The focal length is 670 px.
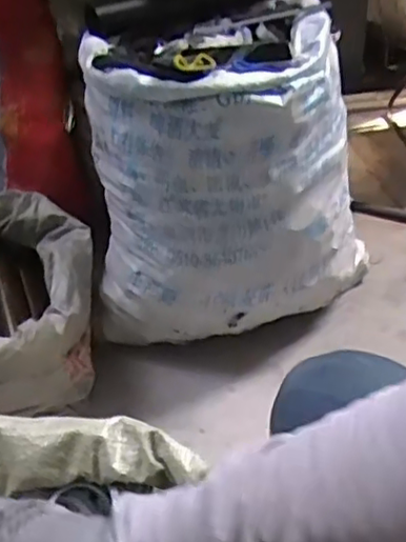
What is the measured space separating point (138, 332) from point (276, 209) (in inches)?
13.24

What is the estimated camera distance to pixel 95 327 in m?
1.179

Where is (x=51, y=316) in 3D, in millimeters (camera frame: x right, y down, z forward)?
(-228, 68, 1015)

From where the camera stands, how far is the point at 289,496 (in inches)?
14.94

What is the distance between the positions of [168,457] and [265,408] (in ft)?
1.827

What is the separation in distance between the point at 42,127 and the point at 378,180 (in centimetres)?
76.0

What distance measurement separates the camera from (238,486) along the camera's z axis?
0.393 m

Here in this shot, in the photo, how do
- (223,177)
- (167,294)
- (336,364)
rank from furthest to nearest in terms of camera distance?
(167,294), (223,177), (336,364)

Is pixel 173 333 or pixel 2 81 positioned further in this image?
pixel 2 81

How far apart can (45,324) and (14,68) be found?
0.513m

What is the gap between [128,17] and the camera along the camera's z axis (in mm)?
1032

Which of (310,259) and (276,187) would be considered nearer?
(276,187)

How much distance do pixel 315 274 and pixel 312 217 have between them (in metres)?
0.109

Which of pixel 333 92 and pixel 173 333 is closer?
pixel 333 92

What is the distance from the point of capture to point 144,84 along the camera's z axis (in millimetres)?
865

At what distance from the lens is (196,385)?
1.214 m

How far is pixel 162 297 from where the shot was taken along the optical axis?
1066 millimetres

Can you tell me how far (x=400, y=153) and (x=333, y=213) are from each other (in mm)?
610

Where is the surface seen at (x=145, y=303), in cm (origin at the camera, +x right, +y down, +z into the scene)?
(-9.2, 5.2, 108.8)

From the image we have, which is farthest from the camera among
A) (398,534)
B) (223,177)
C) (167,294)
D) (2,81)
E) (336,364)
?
(2,81)

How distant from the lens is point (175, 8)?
3.413 feet

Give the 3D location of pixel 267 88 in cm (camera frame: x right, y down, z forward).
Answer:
(8.6, -24.1, 87.8)

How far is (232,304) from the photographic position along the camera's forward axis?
1.093 m
